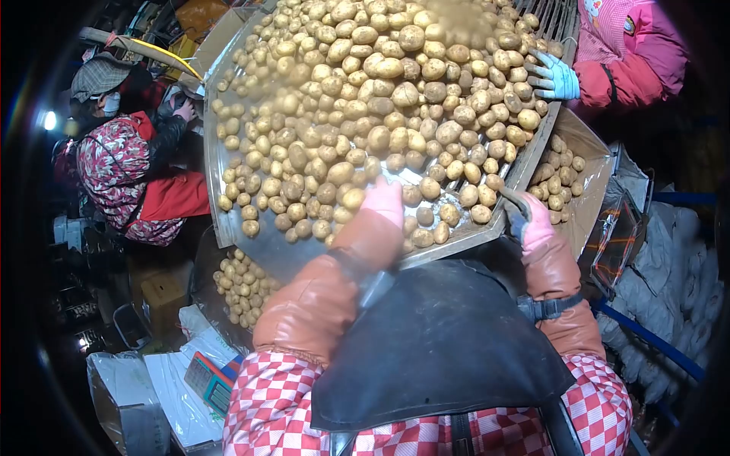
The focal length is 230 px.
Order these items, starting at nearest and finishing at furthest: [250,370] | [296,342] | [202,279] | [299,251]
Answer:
[250,370], [296,342], [299,251], [202,279]

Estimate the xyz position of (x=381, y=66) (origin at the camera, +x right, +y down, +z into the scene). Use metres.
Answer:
(0.006, -0.311, 0.372)

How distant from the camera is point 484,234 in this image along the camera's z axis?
491 mm

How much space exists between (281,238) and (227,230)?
20.8 cm

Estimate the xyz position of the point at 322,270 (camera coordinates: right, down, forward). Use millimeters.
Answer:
(-84, 64, 336)

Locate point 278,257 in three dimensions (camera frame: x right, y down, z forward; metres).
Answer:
(-0.289, 0.087, 0.631)

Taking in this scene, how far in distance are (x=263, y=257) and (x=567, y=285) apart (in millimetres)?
750

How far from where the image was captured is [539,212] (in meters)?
0.332

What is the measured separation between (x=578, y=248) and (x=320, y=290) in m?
0.648

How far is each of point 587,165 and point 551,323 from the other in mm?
618

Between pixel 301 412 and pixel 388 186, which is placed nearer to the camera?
pixel 301 412

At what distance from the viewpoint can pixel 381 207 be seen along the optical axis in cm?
41.3

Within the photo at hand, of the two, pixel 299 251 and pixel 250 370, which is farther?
pixel 299 251

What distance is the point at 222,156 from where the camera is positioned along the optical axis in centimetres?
61.3

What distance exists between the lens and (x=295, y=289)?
30.9 centimetres

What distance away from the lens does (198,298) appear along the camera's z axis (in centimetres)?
66.6

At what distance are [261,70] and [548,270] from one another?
2.711 feet

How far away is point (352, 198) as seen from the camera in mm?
501

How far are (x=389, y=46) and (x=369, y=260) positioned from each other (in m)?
0.423

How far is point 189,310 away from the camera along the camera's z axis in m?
0.935

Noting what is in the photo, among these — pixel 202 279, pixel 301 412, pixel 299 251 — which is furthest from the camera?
pixel 202 279

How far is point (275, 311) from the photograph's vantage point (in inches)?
10.70

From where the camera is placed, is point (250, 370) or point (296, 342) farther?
point (296, 342)
